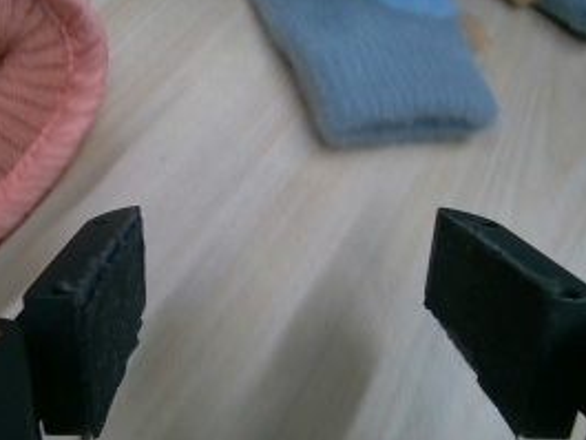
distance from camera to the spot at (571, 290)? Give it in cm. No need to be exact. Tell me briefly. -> Seen from the camera, the spot at (571, 290) lies at a depth of 7 cm.
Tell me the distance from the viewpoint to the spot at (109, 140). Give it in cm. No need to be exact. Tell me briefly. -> From the lens, the spot at (109, 140) is about 14 cm away.
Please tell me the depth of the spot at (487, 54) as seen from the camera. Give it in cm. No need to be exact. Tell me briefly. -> Relative to the camera, the spot at (487, 54) sits at a depth of 18 cm.
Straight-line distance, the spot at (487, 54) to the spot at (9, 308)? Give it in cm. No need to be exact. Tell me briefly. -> The spot at (487, 54) and the spot at (9, 308) are 17 cm apart.
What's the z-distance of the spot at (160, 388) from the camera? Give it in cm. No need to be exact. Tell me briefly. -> Seen from the camera, the spot at (160, 388) lies at a depth of 11 cm.
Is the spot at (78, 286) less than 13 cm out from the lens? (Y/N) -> Y
